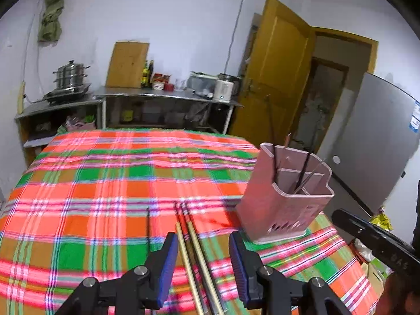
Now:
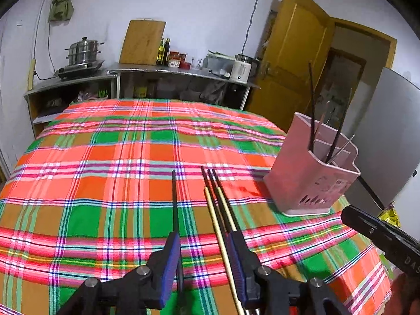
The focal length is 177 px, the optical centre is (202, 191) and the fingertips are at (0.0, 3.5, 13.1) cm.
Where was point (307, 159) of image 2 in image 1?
[272, 191]
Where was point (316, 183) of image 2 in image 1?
[284, 212]
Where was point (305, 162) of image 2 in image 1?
[270, 194]
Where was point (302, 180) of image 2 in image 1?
[270, 210]
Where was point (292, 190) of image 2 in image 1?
[262, 219]
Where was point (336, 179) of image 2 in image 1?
[305, 206]
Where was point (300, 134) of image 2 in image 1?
[264, 165]
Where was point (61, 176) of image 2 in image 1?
[49, 213]
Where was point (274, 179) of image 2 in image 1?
[245, 208]
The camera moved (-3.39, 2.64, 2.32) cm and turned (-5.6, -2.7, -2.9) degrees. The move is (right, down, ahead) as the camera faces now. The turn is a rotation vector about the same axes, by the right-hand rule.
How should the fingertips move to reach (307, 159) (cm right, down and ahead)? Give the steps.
Match in image 1: (272, 191)
Lens distortion: too large to triangulate
Depth ≈ 20.7 cm
Right of the camera ≈ 14.3 cm
Down from the camera ≈ -4.3 cm
Offset = (right, down, depth) - fingertips = (14.3, -4.3, 20.7) - (0.0, 3.5, 13.1) = (14.3, -7.8, 7.6) cm
Between the fingers? no
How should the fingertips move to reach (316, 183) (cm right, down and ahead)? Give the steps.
Match in image 1: (284, 212)
Lens distortion: too large to triangulate
Depth ≈ 21.7 cm
Right of the camera ≈ 16.5 cm
Down from the camera ≈ -1.1 cm
Offset = (right, down, depth) - fingertips = (16.5, -1.1, 21.7) - (0.0, 3.5, 13.1) = (16.5, -4.6, 8.6) cm
Between the fingers? no
